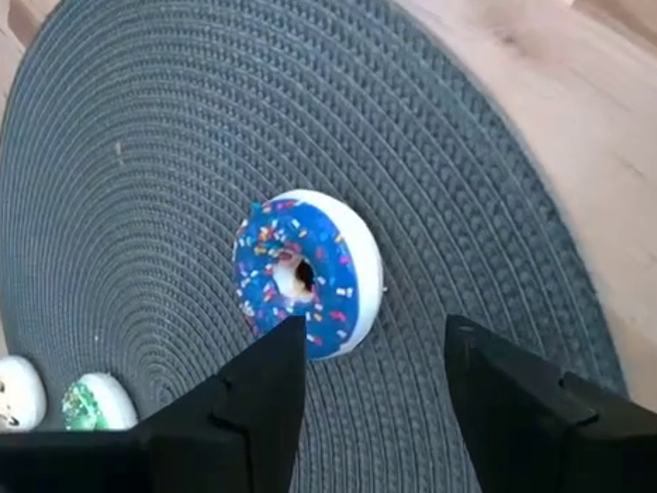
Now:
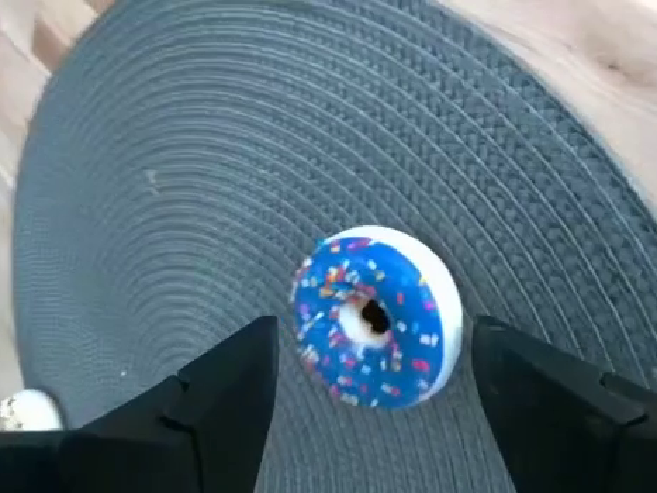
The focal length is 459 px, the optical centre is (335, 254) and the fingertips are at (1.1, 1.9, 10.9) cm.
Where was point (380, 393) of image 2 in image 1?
[307, 344]
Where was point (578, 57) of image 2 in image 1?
[480, 30]
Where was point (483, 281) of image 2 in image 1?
[402, 241]
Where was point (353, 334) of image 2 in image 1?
[286, 290]
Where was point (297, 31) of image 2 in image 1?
[243, 7]
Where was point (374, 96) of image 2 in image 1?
[309, 69]
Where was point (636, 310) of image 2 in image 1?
[528, 265]
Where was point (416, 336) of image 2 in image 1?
[333, 288]
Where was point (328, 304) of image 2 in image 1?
[263, 262]
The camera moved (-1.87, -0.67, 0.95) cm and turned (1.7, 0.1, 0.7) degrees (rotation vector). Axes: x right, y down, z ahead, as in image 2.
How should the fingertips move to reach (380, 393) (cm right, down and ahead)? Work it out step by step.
In image 1: (307, 344)
Lens distortion: small
Without the rotation = (307, 344) rotated by (-1.7, -0.1, -0.7) degrees = (307, 359)
Parallax in x = 307 - 380 = -73 px
Pixels from centre = 307 - 335 = -28 px
Depth = (focal length * move right - pixels from centre * move ahead) / parallax = (459 * (-1.87) - (-28) * 0.95) / (-73) = (-858.33 - (-26.6)) / (-73) = -831.73 / (-73) = 11.4 cm
Right of the camera = (x - centre x) * depth / focal length = (380 - 335) * 11.4 / 459 = 1.1 cm
Down from the camera = (y - centre y) * depth / focal length = (393 - 254) * 11.4 / 459 = 3.5 cm
From the fingertips = (right, down, depth) - fingertips = (1.1, 3.5, 11.4) - (1.1, 1.9, 10.9) = (0.0, 1.6, 0.5) cm
Would the fingertips close on that exact spot? maybe
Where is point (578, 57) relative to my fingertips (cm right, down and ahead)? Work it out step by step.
In image 1: (480, 30)
Lens distortion: small
Without the rotation = (480, 30) rotated by (-1.7, -0.1, -0.7) degrees = (474, 45)
Parallax in x = 474 - 578 = -104 px
Pixels from centre = 474 - 335 = 139 px
Depth = (focal length * move right - pixels from centre * move ahead) / parallax = (459 * (-1.87) - 139 * 0.95) / (-104) = (-858.33 - 132.05) / (-104) = -990.38 / (-104) = 9.5 cm
Right of the camera = (x - centre x) * depth / focal length = (578 - 335) * 9.5 / 459 = 5.0 cm
Down from the camera = (y - centre y) * depth / focal length = (57 - 254) * 9.5 / 459 = -4.1 cm
From the fingertips = (right, down, depth) - fingertips = (5.0, -4.1, 9.5) - (1.1, 1.9, 10.9) = (3.9, -6.0, -1.4) cm
Would the fingertips close on that exact spot? no
